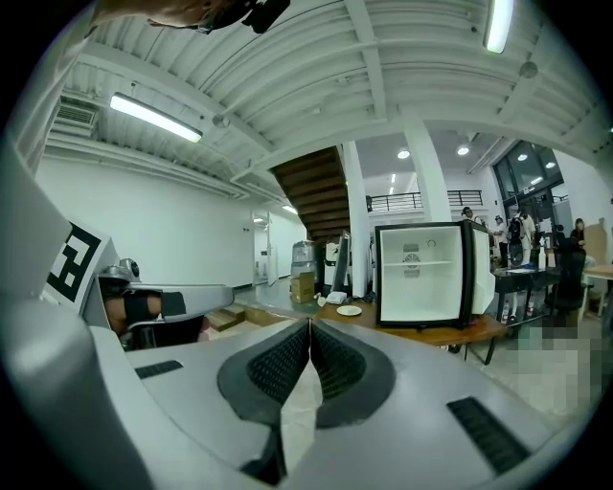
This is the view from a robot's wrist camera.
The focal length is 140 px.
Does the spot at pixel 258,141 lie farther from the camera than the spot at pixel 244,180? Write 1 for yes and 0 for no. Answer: 0
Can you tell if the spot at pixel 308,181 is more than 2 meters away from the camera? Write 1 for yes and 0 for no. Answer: 1
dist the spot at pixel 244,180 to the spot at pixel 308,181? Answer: 1.73 meters
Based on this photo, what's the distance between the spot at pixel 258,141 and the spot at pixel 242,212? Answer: 2.67 meters
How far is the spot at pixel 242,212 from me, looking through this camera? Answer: 4.49 meters
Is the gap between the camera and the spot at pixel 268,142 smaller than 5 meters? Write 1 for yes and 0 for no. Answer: 1
